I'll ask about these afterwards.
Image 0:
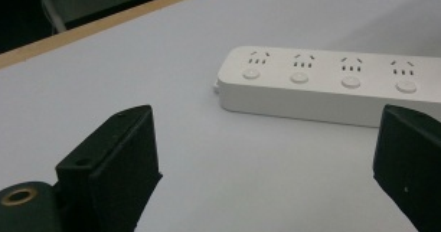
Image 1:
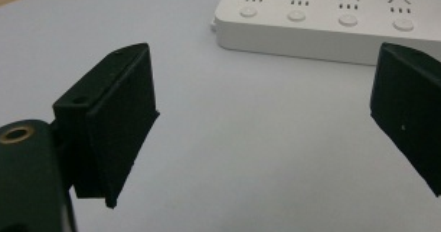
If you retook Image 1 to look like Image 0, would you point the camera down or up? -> up
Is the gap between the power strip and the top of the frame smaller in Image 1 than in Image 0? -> yes
